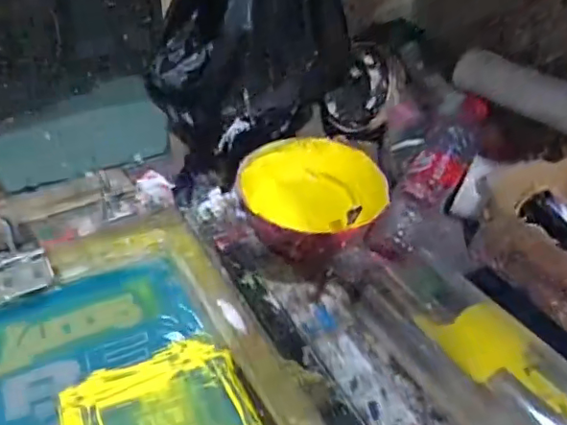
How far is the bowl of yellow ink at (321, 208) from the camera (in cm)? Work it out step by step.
Endpoints: (265, 145), (360, 240)
True size ≈ 16.6 cm
Apparent size = √((360 - 265)² + (240 - 145)²) = 134 px
Focal length ≈ 550 px
Distance = focal length × true size / apparent size = 550 × 16.6 / 134 = 68.1 cm
